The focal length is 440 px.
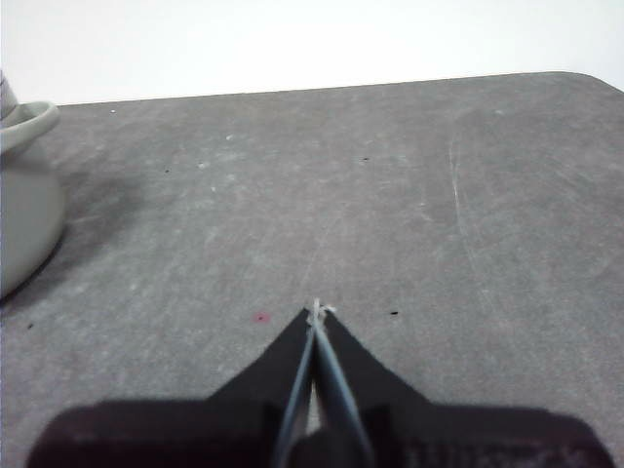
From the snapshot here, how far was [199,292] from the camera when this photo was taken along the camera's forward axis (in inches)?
12.50

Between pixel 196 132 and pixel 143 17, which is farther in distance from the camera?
pixel 143 17

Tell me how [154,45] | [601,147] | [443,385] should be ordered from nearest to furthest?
[443,385], [601,147], [154,45]

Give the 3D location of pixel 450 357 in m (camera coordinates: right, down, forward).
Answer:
(0.076, 0.073, 0.256)

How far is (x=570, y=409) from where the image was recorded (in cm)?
22.5

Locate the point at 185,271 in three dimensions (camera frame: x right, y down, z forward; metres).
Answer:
(-0.103, 0.030, 0.338)

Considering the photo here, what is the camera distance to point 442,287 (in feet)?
1.002

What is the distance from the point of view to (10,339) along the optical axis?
0.948 feet

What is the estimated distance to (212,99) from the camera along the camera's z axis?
0.704 meters

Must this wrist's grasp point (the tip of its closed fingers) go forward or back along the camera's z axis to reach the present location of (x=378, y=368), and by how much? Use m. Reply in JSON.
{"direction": "back", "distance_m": 0.041}

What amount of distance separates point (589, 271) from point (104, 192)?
0.443 m

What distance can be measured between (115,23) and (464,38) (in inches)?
20.57

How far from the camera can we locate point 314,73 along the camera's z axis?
70.0 cm

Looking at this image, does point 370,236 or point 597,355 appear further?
point 370,236

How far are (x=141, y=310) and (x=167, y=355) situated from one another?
1.96 inches

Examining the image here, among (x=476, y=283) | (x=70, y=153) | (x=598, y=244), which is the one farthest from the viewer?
(x=70, y=153)

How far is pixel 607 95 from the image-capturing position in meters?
0.605

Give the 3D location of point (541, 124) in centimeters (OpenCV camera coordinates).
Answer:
(26.6, -13.0, 53.0)

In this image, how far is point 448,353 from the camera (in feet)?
0.848

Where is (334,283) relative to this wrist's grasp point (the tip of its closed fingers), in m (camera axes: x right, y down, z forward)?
(0.011, 0.011, 0.183)

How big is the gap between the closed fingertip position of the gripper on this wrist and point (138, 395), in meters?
0.166

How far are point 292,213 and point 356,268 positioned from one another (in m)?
0.100

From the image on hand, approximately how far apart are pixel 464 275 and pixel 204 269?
0.637 feet

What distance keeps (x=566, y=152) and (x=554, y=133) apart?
0.177 ft

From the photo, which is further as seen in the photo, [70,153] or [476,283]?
[70,153]

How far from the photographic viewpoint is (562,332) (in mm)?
266

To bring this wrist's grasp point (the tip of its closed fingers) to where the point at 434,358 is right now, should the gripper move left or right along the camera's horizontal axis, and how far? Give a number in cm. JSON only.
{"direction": "right", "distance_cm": 6.7}
